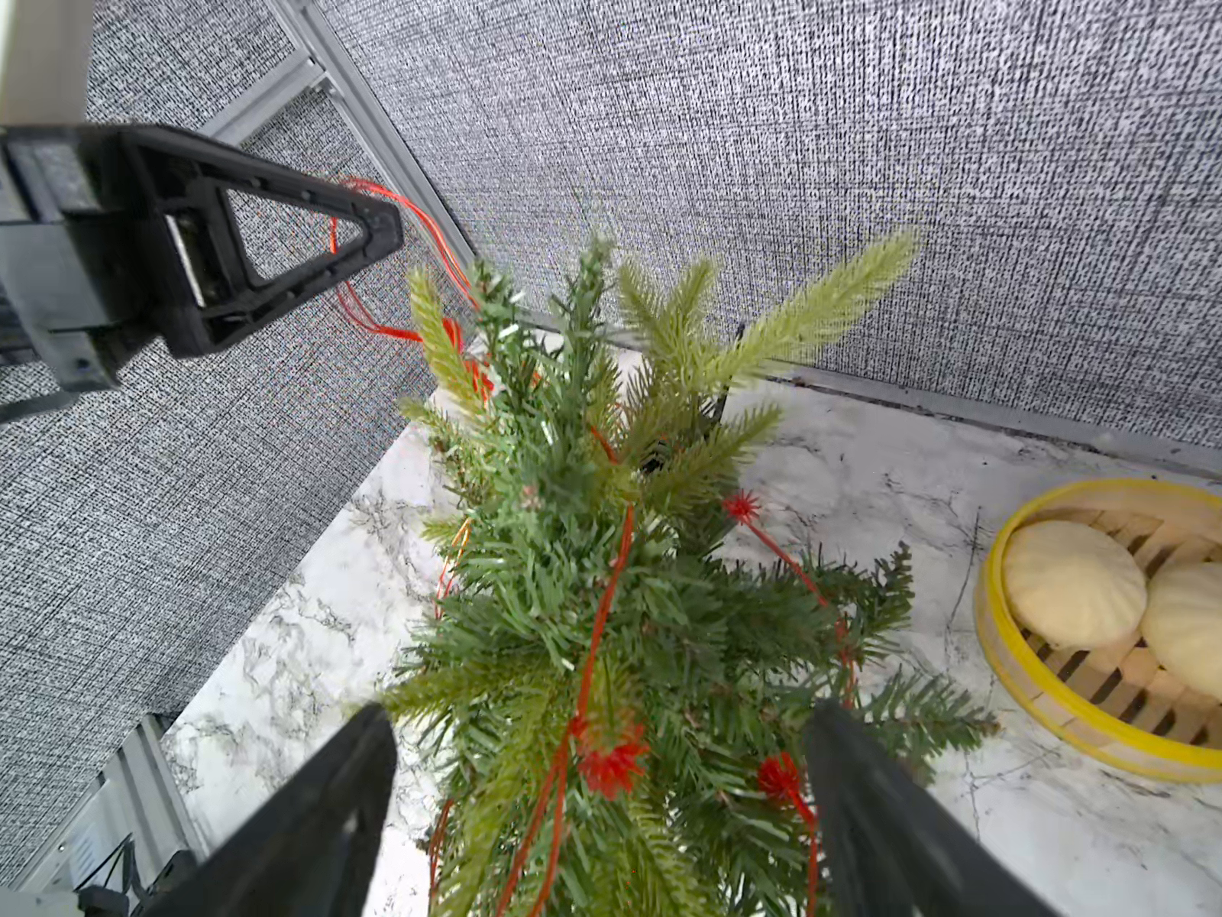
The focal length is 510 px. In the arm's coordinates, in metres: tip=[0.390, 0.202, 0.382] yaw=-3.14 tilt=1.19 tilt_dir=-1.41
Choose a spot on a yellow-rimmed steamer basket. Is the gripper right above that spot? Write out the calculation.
Yellow-rimmed steamer basket: pixel (1074, 715)
Going straight down, the gripper lands at: (787, 863)
Error right in the image ≈ 0.183 m
Error up in the image ≈ 0.062 m
Image right, in the arm's axes = (cos(yaw), sin(yaw)) = (cos(-3.14), sin(-3.14)) = (-1.000, -0.002)
Image up, in the arm's axes = (-sin(yaw), cos(yaw)) = (0.002, -1.000)
Move = error right * image right + error up * image up = 0.183 * (-1.000, -0.002) + 0.062 * (0.002, -1.000) = (-0.183, -0.062) m
Target = tip + move = (0.390, 0.202) + (-0.183, -0.062) = (0.207, 0.140) m
Length of the move = sqrt((-0.183)^2 + (-0.062)^2) = 0.193 m
Lined up (within 0.02 m)? 0.193 >= 0.02, so no
